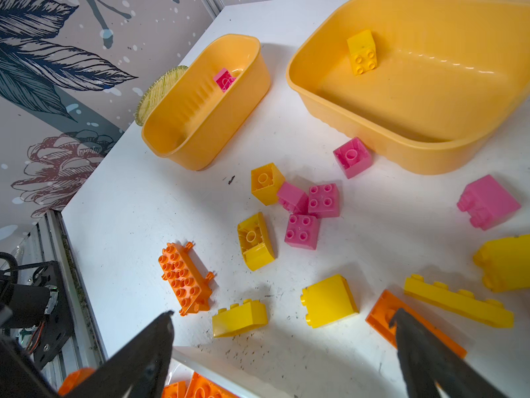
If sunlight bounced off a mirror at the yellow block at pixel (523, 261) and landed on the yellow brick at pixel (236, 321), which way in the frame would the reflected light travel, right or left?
left
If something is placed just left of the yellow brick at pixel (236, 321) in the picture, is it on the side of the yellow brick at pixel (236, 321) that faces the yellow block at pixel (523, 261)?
no
